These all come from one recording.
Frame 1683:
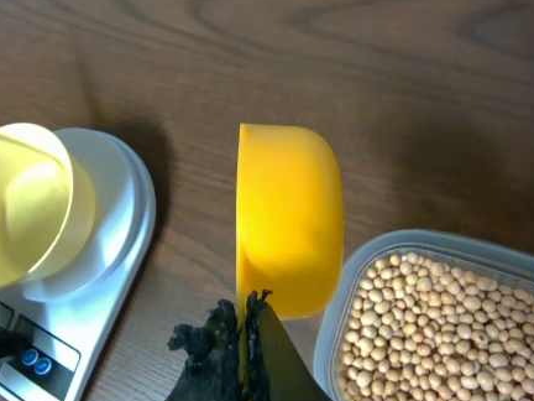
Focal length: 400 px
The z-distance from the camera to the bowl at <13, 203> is 308 mm.
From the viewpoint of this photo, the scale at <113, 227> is 288 mm away.
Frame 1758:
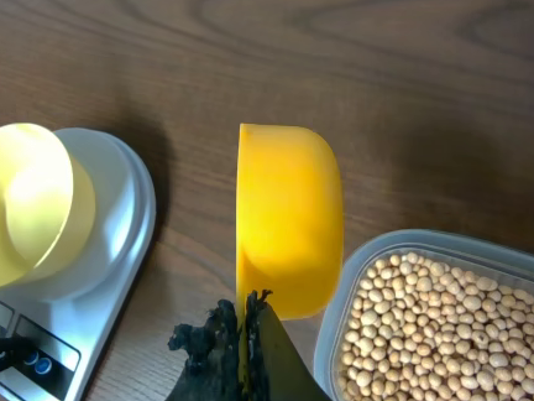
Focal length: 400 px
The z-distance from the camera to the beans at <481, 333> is 218 mm.
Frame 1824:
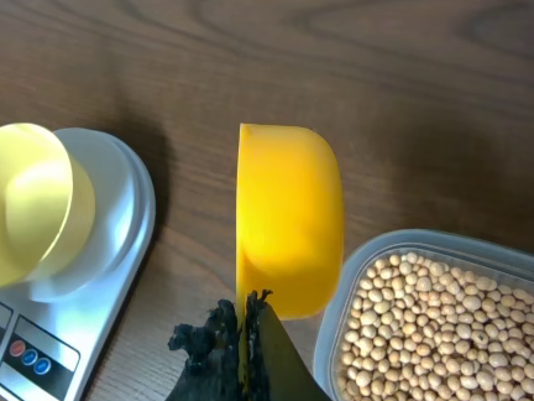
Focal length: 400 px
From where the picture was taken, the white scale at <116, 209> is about 291 mm away.
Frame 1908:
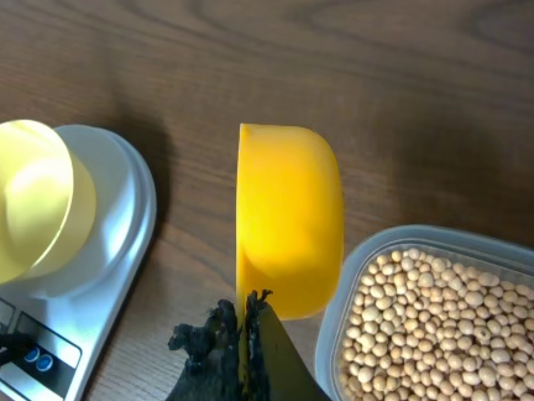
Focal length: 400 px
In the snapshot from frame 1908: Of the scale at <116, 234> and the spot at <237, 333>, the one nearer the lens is the spot at <237, 333>.
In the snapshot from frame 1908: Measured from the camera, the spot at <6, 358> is 272 mm away.
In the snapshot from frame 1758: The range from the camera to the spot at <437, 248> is 221 mm.
